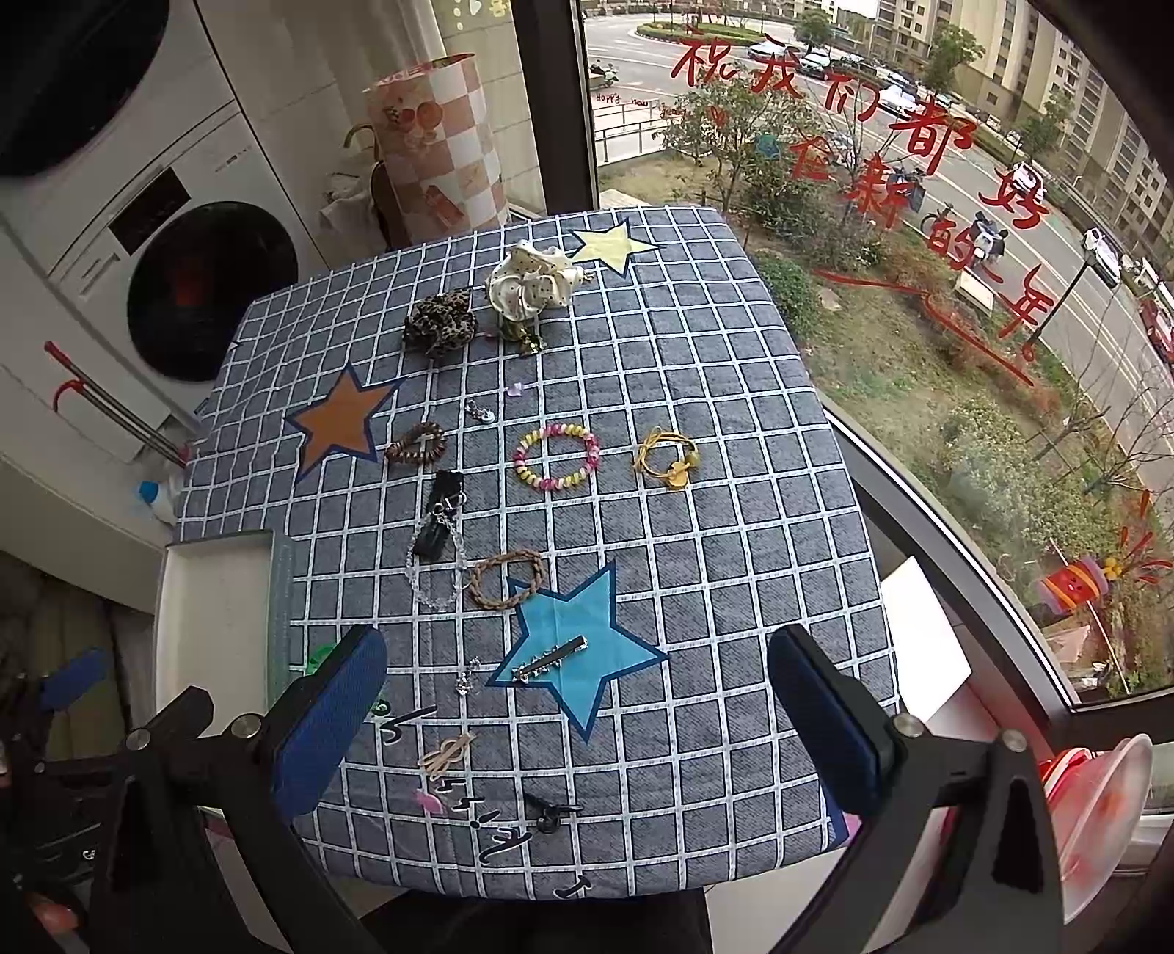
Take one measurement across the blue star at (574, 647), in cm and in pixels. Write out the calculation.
Actual size ~ 9.0 cm
Edge pixels: (526, 600), (608, 681)
Apparent size = sqrt((608 - 526)**2 + (681 - 600)**2) = 115 px
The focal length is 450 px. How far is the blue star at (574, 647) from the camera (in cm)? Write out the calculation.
Depth = focal length * actual size / apparent size = 450 * 9.0 / 115 = 35.2 cm
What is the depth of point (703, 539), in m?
0.36
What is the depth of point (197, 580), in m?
0.39
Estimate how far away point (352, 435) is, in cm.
43.7
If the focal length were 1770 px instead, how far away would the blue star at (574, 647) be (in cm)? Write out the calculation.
Depth = focal length * actual size / apparent size = 1770 * 9.0 / 115 = 138.5 cm
